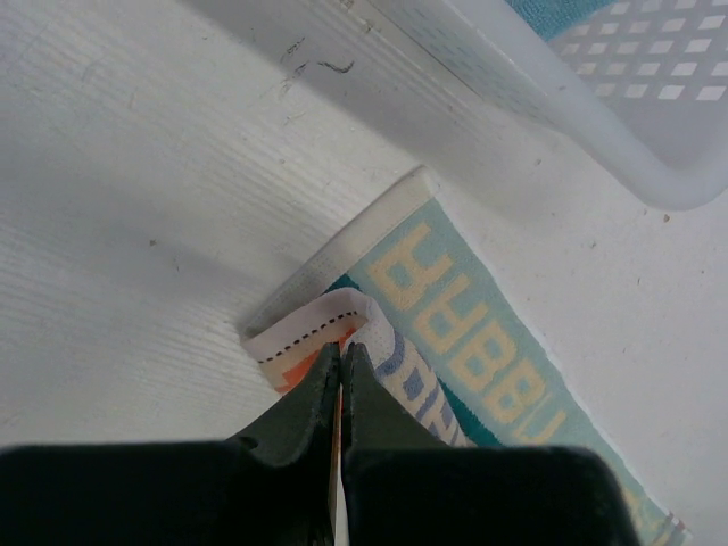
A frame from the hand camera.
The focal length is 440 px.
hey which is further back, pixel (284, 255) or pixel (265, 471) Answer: Pixel (284, 255).
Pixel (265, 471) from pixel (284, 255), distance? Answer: Approximately 0.170 m.
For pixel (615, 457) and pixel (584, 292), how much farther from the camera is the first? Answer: Approximately 0.065 m.
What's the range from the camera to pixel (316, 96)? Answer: Approximately 0.194 m.
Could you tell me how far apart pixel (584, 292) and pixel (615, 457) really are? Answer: Approximately 0.163 m.
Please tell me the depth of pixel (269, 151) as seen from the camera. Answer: Approximately 0.192 m.
